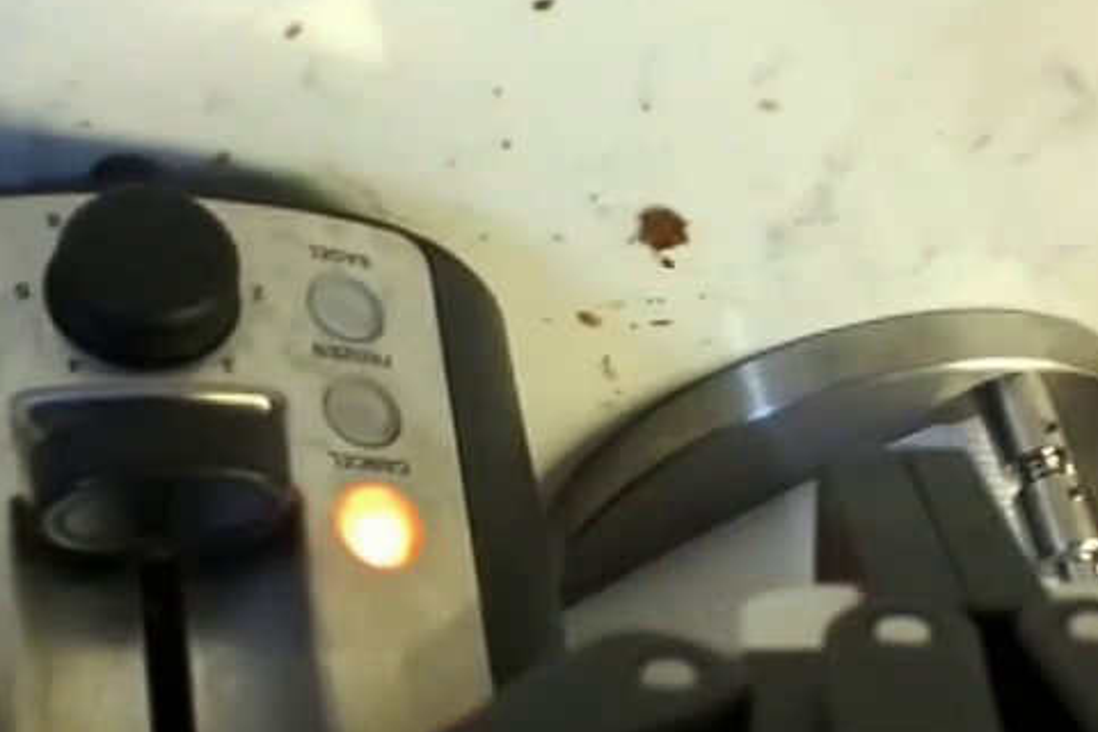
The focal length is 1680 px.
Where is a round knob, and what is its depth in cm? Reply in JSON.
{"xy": [138, 280], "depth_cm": 24.9}
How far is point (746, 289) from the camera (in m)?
0.370
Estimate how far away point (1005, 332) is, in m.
0.399
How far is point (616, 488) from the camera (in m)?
0.409
